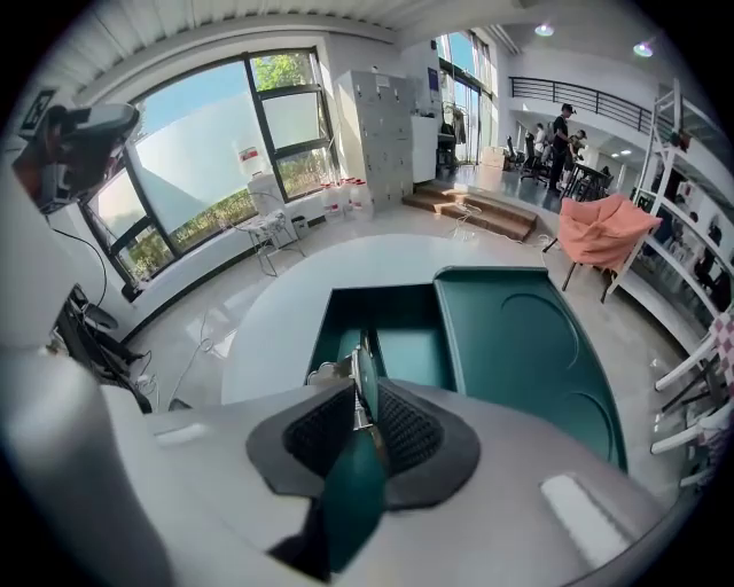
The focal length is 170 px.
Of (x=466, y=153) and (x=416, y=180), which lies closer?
(x=416, y=180)

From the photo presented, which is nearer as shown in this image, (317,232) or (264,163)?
(264,163)

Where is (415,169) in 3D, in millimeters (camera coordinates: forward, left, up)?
(2176, -727, 1846)

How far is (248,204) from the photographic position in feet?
6.268

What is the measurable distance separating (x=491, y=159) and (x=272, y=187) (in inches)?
218.42

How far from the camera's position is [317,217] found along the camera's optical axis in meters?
2.304

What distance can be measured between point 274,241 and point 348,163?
4.659 ft

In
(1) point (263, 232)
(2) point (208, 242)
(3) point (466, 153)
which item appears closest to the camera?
(1) point (263, 232)

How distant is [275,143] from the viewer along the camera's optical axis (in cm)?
163.8

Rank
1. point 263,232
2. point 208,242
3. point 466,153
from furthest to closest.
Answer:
1. point 466,153
2. point 208,242
3. point 263,232

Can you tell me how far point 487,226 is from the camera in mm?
1600

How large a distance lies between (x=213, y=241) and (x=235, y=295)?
0.930 m

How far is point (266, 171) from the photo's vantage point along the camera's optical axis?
1496 millimetres

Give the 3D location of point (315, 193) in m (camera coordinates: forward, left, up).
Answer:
(2.259, 0.737, 1.471)

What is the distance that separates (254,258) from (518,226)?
322.6 cm

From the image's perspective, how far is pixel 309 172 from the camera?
2.109 meters

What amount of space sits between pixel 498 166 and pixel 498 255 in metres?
4.566

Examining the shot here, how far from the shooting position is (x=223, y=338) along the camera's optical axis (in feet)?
4.037

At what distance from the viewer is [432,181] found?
244.4cm

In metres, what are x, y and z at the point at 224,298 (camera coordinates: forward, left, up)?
(1.594, 1.572, -0.053)

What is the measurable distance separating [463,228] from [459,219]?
0.238m

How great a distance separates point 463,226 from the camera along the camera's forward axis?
1719mm

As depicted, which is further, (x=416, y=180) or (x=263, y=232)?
(x=416, y=180)
